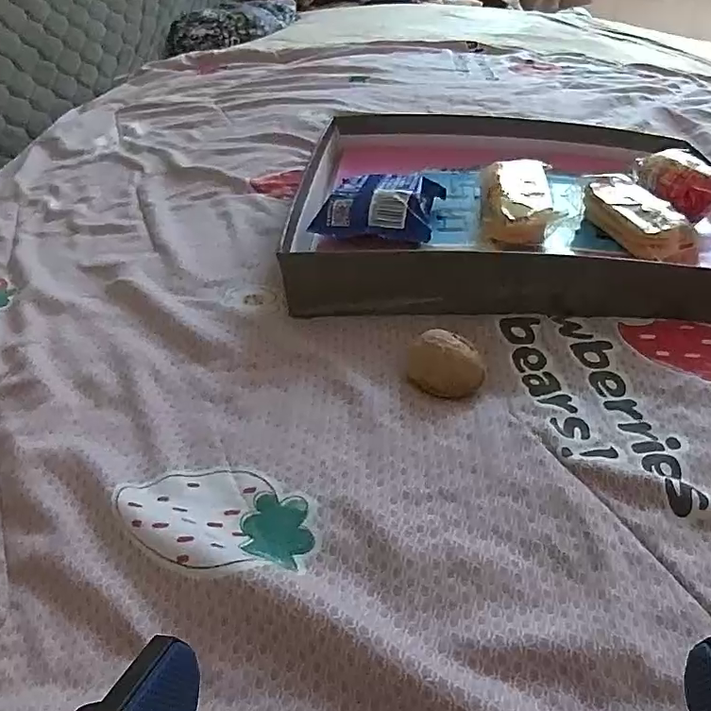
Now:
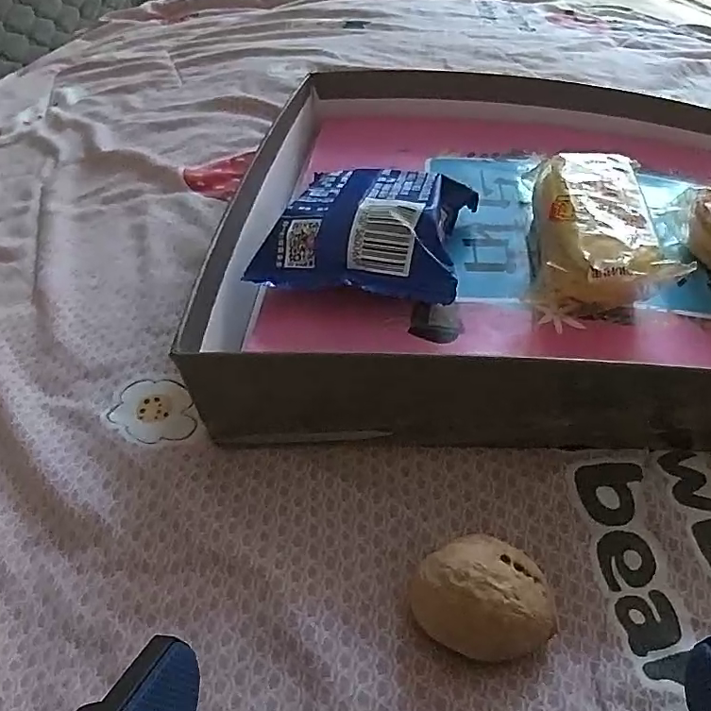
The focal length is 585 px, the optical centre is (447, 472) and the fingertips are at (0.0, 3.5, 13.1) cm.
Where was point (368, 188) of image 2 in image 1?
[379, 183]
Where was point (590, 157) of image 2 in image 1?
[519, 162]
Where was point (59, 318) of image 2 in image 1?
[181, 258]
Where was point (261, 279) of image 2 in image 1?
[318, 231]
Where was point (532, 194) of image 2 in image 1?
[481, 188]
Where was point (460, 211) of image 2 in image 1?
[434, 198]
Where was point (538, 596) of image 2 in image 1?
[473, 353]
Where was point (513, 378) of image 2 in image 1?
[465, 267]
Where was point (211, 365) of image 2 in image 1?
[299, 259]
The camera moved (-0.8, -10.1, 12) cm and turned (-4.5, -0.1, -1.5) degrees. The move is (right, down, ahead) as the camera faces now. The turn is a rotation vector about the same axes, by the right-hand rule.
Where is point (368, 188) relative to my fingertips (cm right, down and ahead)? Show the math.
In image 1: (379, 183)
Lens distortion: too large to triangulate
Estimated depth ≈ 19.6 cm
Right of the camera ≈ -2.9 cm
Down from the camera ≈ -10.5 cm
Offset = (right, down, depth) - fingertips = (-2.9, -10.5, 19.6) - (0.0, 3.5, 13.1) = (-2.9, -14.0, 6.5) cm
Between the fingers? no
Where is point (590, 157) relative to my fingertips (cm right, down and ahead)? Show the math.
In image 1: (519, 162)
Lens distortion: too large to triangulate
Estimated depth ≈ 21.4 cm
Right of the camera ≈ 6.0 cm
Down from the camera ≈ -13.2 cm
Offset = (right, down, depth) - fingertips = (6.0, -13.2, 21.4) - (0.0, 3.5, 13.1) = (6.0, -16.7, 8.3) cm
Between the fingers? no
